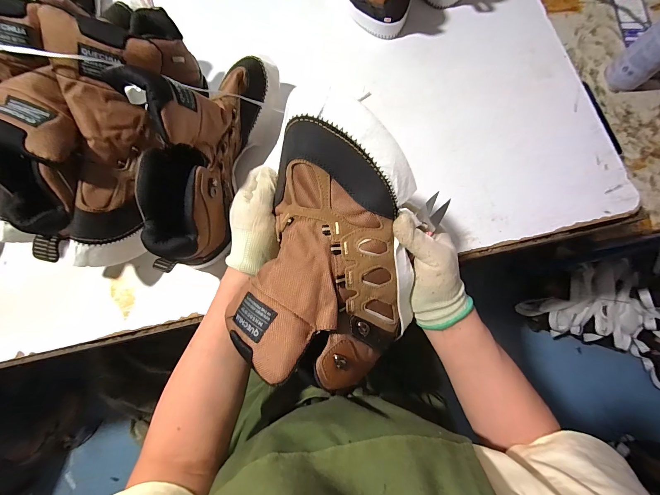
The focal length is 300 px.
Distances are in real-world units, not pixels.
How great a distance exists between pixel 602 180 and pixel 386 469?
491mm

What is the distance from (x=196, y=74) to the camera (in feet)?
1.326

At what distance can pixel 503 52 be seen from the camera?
48.1cm

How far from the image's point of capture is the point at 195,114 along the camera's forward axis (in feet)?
0.954

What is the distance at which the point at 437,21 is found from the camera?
0.505m

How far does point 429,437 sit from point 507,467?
0.065 metres

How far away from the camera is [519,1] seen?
1.676 ft

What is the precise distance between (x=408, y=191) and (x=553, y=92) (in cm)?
39.3

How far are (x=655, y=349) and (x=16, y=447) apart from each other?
2.110 metres

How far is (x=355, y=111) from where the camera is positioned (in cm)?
24.1

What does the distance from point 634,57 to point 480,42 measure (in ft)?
0.877

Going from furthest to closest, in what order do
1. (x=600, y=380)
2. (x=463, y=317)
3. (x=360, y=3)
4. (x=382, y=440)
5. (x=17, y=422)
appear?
(x=600, y=380) → (x=17, y=422) → (x=360, y=3) → (x=463, y=317) → (x=382, y=440)

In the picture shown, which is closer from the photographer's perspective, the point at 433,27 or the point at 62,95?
the point at 62,95

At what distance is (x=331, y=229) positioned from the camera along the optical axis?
26.9cm

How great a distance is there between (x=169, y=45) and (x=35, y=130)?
0.170m

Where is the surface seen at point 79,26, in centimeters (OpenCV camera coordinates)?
(-23.8, -21.0, 28.5)

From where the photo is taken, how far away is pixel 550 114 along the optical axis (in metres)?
0.461

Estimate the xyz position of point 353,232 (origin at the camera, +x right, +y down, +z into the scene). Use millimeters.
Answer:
(21, -13, 268)

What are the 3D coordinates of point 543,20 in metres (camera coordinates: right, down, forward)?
(0.356, -0.379, 0.500)

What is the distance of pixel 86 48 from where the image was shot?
0.963 feet

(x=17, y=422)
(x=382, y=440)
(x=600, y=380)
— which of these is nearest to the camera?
(x=382, y=440)

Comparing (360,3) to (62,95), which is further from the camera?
(360,3)

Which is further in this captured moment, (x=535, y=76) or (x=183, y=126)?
(x=535, y=76)
